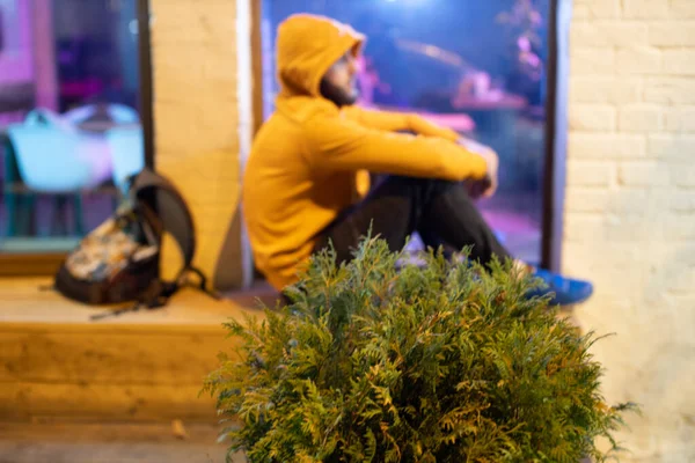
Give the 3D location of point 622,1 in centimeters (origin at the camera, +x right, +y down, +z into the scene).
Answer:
(87, -73, 213)

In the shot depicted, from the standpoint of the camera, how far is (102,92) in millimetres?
2811

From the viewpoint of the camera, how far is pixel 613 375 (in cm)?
223

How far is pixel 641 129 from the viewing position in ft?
7.10

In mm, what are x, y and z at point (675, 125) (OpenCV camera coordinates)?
(1056, -341, 2158)

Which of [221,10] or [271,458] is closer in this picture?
[271,458]

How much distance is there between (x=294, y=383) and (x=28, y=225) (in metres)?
2.43

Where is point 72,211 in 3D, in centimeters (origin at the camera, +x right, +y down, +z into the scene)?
(-118, -9, 287)

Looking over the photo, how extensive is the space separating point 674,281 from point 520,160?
2.57 ft

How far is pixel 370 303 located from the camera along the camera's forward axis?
94cm

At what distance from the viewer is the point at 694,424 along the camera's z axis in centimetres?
221

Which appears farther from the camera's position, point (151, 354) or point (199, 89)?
point (199, 89)

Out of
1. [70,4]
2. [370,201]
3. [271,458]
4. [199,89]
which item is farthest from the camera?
[70,4]

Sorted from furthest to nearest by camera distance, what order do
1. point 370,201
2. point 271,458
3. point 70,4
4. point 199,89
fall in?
point 70,4
point 199,89
point 370,201
point 271,458

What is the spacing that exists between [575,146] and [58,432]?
1825mm

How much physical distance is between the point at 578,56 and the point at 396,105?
0.86 meters

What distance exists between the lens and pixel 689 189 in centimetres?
218

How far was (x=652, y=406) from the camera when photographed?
2215 mm

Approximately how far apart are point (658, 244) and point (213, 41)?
165cm

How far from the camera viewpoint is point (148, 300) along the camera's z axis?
2209 millimetres

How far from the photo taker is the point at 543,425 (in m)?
0.83

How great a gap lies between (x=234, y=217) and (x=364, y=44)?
91 cm

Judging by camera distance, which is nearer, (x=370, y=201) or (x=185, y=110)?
(x=370, y=201)
